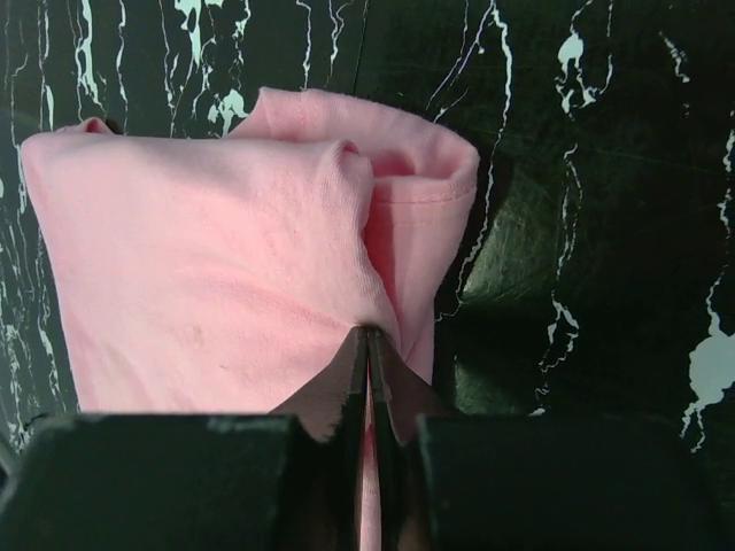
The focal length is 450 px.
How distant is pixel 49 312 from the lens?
0.35m

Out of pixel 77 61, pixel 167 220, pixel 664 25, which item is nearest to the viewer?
pixel 664 25

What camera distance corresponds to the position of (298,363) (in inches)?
6.24

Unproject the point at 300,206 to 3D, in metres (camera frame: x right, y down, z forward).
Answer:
(-0.022, -0.023, 0.136)

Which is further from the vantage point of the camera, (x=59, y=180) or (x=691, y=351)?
(x=59, y=180)

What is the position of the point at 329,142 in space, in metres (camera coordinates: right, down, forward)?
(-0.013, -0.041, 0.133)

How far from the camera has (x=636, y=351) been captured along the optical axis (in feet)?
0.38

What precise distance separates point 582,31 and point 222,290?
0.14 meters

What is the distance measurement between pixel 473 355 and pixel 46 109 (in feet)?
1.04

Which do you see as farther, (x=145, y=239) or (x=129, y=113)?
(x=129, y=113)

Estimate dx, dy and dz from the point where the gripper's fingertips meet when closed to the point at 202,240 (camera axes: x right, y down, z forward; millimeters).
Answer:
(-62, -35, 21)

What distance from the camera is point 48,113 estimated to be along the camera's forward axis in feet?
0.95

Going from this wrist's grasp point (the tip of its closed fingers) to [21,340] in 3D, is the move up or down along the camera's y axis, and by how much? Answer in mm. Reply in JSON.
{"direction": "down", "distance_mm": 34}

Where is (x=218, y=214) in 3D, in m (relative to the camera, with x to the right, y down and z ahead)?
(-0.054, -0.023, 0.158)

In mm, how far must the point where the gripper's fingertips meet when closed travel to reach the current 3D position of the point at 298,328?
25

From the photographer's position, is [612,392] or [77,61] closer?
[612,392]

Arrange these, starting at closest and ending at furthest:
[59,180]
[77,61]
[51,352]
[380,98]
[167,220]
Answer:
1. [380,98]
2. [167,220]
3. [59,180]
4. [77,61]
5. [51,352]

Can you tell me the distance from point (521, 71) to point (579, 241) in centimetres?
4.9

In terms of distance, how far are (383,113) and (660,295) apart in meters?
0.09

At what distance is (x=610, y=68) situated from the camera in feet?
0.36

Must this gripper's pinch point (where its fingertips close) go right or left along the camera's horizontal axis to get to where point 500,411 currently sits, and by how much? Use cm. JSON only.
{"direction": "right", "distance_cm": 4.2}

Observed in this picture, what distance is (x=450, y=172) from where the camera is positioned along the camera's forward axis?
0.409 feet

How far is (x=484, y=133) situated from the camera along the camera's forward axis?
0.429 feet

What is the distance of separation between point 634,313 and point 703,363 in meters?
0.02

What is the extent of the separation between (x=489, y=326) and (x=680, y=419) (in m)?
0.05

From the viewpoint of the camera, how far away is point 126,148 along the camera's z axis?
0.18m

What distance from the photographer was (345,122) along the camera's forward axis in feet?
0.47
